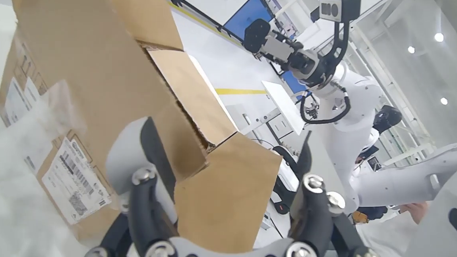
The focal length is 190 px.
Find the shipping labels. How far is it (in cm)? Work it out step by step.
Position in the image: (73, 174)
Endpoints: (55, 155), (92, 214)
Apparent size = sqrt((92 - 55)**2 + (214 - 155)**2) = 70 px
Real size ~ 8.0 cm
Depth = focal length * real size / apparent size = 190 * 8.0 / 70 = 21.7 cm
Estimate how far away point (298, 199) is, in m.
0.087
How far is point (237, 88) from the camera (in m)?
3.142
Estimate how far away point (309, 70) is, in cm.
31.9
